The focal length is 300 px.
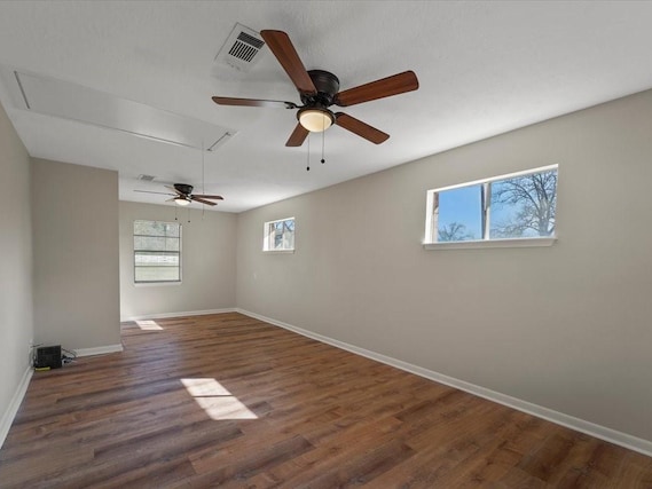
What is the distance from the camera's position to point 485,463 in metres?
2.03

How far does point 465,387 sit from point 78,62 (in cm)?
416

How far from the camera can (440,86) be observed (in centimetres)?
214

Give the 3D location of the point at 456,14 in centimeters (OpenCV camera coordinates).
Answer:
(65, -115, 152)

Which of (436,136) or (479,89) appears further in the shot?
(436,136)

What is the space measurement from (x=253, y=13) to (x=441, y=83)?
130 cm

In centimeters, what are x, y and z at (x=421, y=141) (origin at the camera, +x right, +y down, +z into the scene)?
(98, -106, 312)

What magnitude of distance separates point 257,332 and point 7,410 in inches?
135

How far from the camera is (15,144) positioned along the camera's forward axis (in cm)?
297

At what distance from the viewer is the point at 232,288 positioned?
792 cm

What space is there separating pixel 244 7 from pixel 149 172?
3597mm

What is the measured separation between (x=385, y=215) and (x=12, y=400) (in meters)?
4.12

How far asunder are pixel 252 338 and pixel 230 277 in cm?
305

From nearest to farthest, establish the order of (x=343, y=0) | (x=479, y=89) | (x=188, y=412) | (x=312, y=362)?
(x=343, y=0), (x=479, y=89), (x=188, y=412), (x=312, y=362)

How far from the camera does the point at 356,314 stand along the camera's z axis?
4.43m

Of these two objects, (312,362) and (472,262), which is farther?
(312,362)

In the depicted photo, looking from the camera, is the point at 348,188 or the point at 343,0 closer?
the point at 343,0

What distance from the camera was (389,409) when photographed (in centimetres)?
274

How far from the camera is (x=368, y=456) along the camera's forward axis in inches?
81.9

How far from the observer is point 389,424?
2487 millimetres

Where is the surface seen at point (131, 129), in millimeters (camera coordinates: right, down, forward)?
(-1849, -1088, 2915)

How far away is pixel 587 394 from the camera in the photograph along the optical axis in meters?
2.37

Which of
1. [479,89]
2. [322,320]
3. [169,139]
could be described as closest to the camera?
[479,89]
